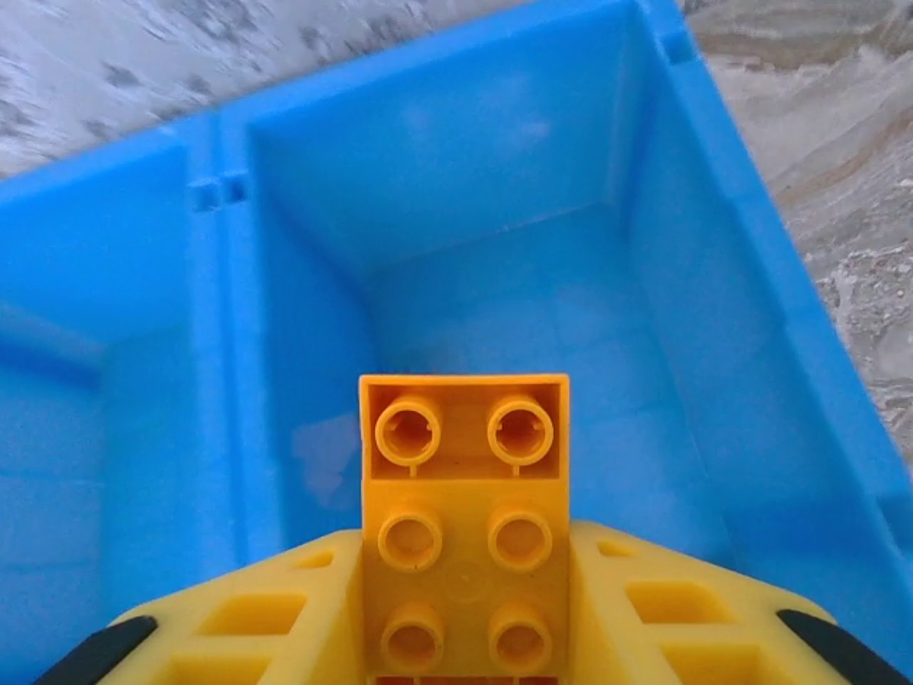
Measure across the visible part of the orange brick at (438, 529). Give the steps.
True size ≈ 3.0 cm
Edges: (362, 530), (568, 529)
Apparent size = √((568 - 362)² + (530 - 529)²) = 206 px
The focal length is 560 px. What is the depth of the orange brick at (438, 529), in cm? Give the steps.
Depth = focal length · true size / apparent size = 560 · 3.0 / 206 = 8.2 cm
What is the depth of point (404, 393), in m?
0.083
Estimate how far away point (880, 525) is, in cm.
11.8
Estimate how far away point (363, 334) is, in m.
0.259
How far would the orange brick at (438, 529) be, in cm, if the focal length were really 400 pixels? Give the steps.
Depth = focal length · true size / apparent size = 400 · 3.0 / 206 = 5.8 cm
